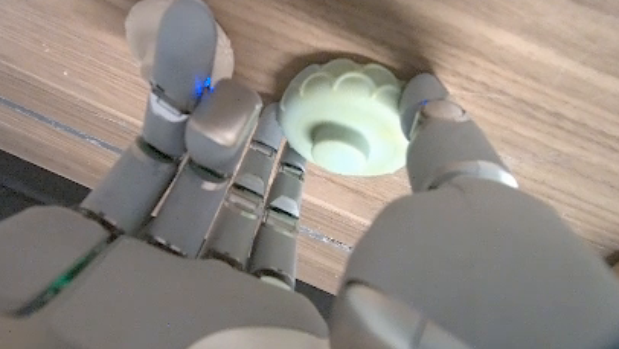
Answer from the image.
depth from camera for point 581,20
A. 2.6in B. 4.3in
B

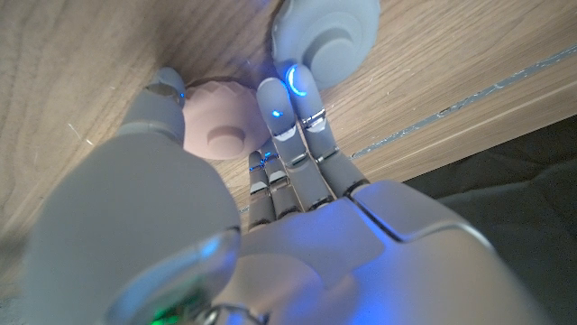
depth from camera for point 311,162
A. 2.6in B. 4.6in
B

